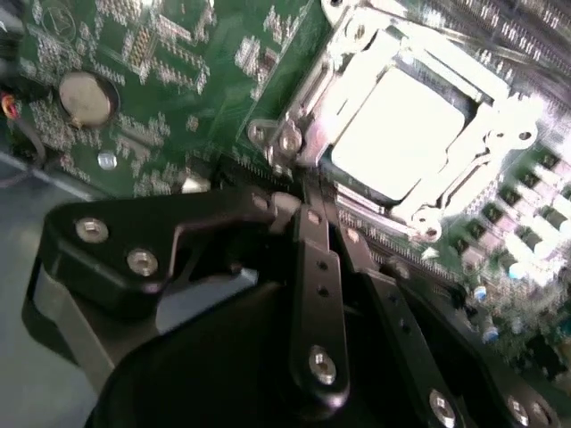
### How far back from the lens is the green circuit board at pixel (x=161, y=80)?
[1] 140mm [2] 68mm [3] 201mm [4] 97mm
1

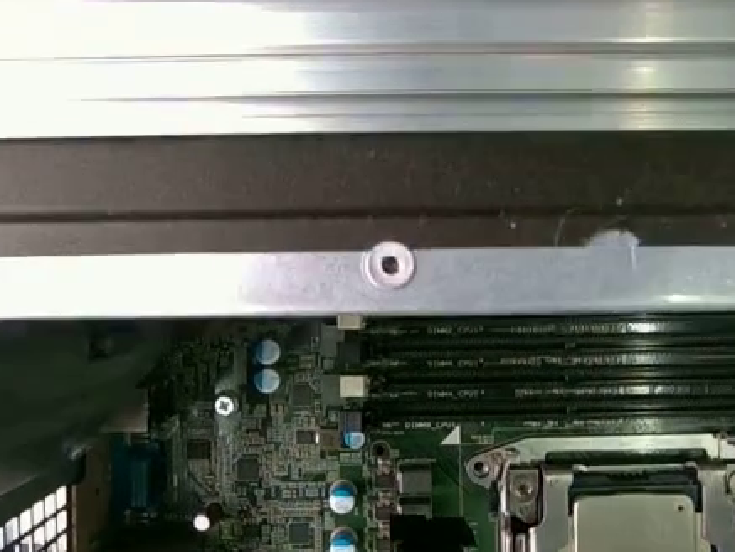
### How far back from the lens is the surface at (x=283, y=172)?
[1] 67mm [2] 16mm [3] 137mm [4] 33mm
1

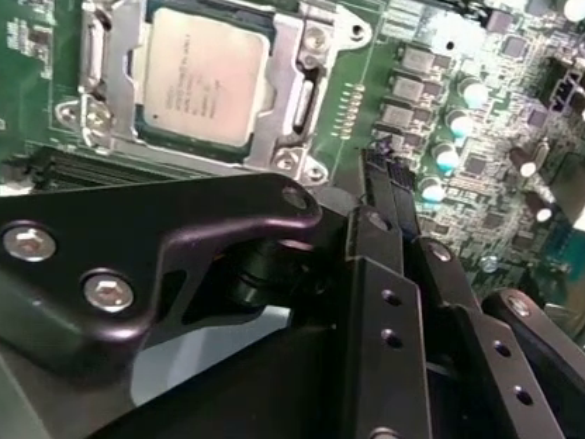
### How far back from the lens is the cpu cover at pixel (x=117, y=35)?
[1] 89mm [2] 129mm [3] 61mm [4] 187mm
4

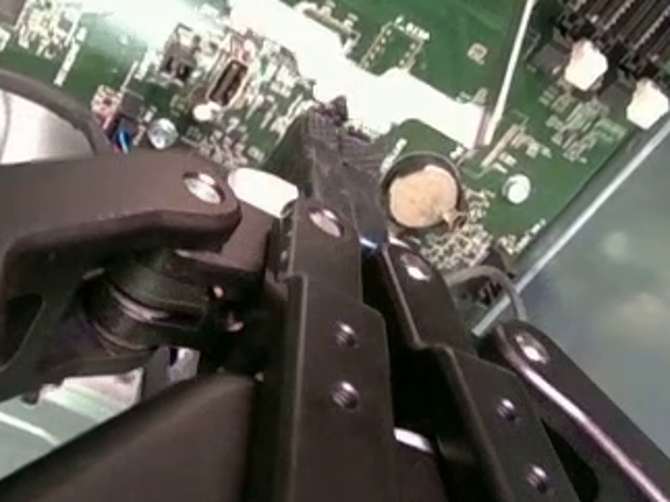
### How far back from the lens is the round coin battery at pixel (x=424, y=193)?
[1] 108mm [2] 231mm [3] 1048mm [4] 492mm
2

